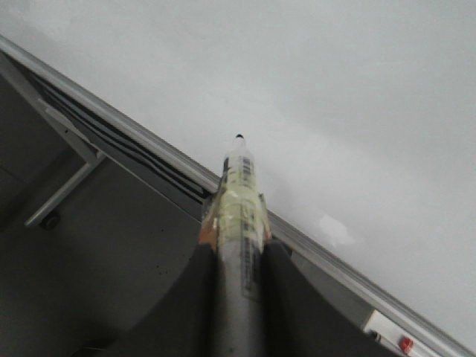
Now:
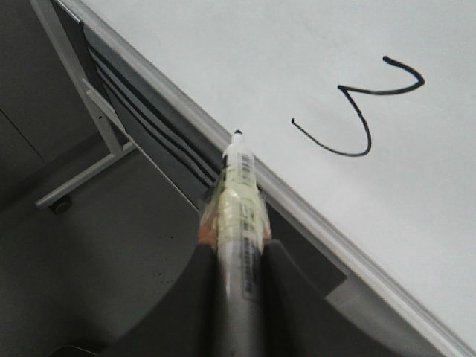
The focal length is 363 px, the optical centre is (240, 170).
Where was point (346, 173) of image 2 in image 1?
[254, 157]
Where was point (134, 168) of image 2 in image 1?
[113, 172]
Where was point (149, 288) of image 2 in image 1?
[149, 282]
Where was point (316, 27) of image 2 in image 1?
[199, 37]
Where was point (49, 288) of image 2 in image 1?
[56, 300]
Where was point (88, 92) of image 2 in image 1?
[46, 110]
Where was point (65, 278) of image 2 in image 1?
[69, 288]
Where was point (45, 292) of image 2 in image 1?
[53, 305]
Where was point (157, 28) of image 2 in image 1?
[75, 54]
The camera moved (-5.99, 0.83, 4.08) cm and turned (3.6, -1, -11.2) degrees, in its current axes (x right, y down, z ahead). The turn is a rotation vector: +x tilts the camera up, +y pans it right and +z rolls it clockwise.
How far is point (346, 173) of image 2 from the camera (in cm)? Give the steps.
Same point in image 1: (254, 157)
Lens distortion: small
Corrected for the turn = (254, 157) rotated by (-3.6, 1, 11.2) degrees = (260, 183)
Shift in x = 260 - 346 = -86 px
Pixels from centre = 260 - 240 = 20 px
Depth = (focal length * move right - pixels from centre * move ahead) / shift = (363 * (-5.99) - 20 * 4.08) / (-86) = (-2174.37 - 81.6) / (-86) = -2255.97 / (-86) = 26.2 cm
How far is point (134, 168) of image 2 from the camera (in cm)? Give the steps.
Same point in image 1: (113, 172)
Lens distortion: small
Corrected for the turn = (113, 172) rotated by (-3.6, 1, 11.2) degrees = (120, 171)
Shift in x = 120 - 134 = -14 px
Pixels from centre = 120 - 240 = -120 px
Depth = (focal length * move right - pixels from centre * move ahead) / shift = (363 * (-5.99) - (-120) * 4.08) / (-14) = (-2174.37 - (-489.6)) / (-14) = -1684.77 / (-14) = 120.3 cm
